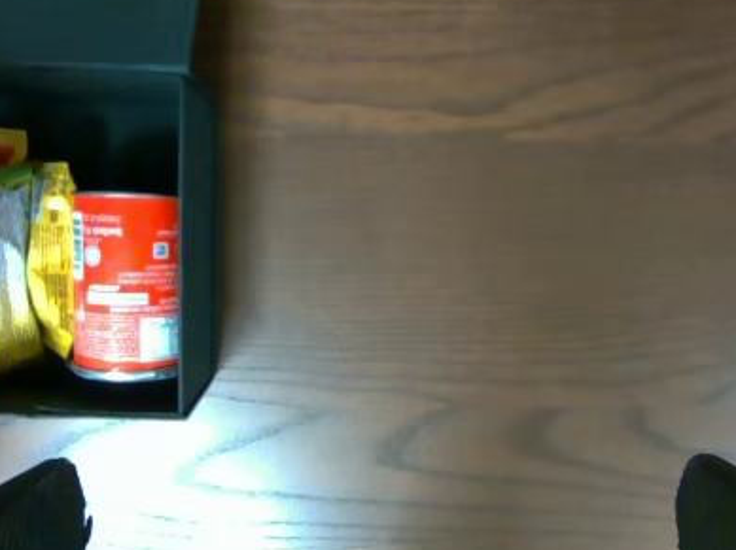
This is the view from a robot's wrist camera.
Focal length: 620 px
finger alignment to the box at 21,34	0.173 m left, 0.056 m up
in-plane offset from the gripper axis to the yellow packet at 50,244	0.184 m left, 0.055 m down
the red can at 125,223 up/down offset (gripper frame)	0.038 m down
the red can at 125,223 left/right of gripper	left
